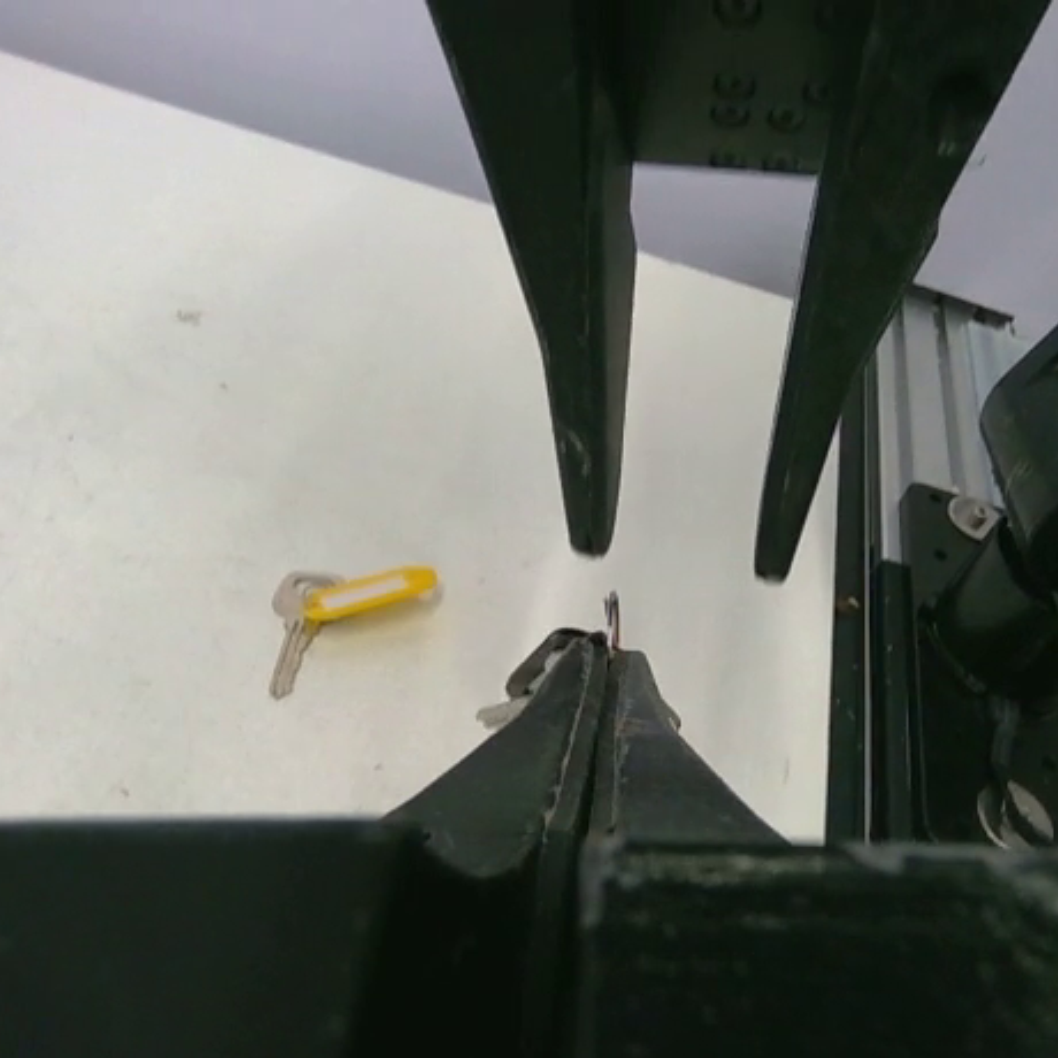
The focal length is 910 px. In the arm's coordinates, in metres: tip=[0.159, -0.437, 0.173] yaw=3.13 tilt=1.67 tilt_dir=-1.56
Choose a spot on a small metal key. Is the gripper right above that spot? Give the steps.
Small metal key: at (288, 599)
Where the gripper would land: (492, 996)
Gap right in the image: about -0.090 m
Gap up in the image: about 0.126 m
Image right, in the arm's axes = (cos(yaw), sin(yaw)) = (cos(3.13), sin(3.13)) = (-1.000, 0.012)
Image up, in the arm's axes = (-sin(yaw), cos(yaw)) = (-0.012, -1.000)
Move = gap right * image right + gap up * image up = -0.090 * (-1.000, 0.012) + 0.126 * (-0.012, -1.000) = (0.088, -0.127) m
Goal = tip + move = (0.159, -0.437) + (0.088, -0.127) = (0.247, -0.564) m
Distance to move = sqrt(0.088^2 + (-0.127)^2) = 0.155 m
Lined up (within 0.02 m)? 0.155 >= 0.02, so no
